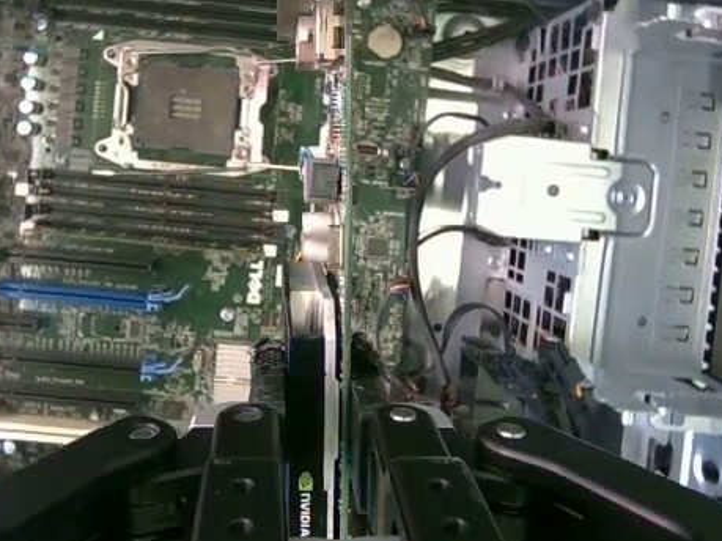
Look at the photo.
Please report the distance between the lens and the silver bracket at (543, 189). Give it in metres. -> 0.295 m
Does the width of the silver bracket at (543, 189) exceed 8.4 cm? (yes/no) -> no
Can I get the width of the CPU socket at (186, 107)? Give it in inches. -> 3.4 in
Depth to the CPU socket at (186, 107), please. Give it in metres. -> 0.367 m
